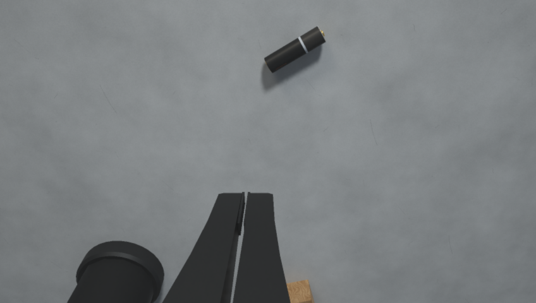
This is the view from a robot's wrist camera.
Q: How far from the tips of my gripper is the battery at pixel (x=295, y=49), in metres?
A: About 0.212 metres straight-line.
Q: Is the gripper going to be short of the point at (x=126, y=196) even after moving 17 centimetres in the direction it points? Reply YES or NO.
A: YES
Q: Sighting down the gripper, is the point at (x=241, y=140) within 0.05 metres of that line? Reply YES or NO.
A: NO
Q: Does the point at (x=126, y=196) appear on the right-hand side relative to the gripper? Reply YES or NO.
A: NO
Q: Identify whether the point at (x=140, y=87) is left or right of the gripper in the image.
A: For the point at (x=140, y=87), it's left.
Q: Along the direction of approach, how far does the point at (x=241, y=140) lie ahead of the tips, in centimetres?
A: 22.2 centimetres ahead.
